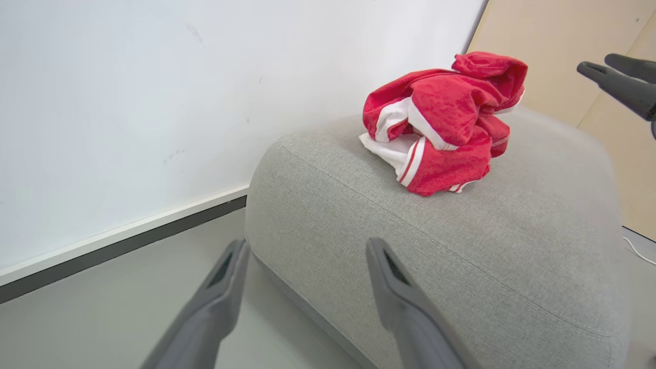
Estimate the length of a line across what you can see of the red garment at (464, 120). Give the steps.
Physical span ≈ 19.3 cm
Edges: (377, 154), (519, 100)
Apparent span = √((519 − 377)² + (154 − 100)²) = 152 px
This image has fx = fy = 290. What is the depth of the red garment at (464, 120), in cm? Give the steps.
Depth = focal length × physical span / apparent span = 290 × 19.3 / 152 = 36.8 cm
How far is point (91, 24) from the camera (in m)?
0.40
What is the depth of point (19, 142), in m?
0.41
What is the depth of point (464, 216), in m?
0.36
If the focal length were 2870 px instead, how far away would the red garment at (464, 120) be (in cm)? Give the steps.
Depth = focal length × physical span / apparent span = 2870 × 19.3 / 152 = 364.4 cm
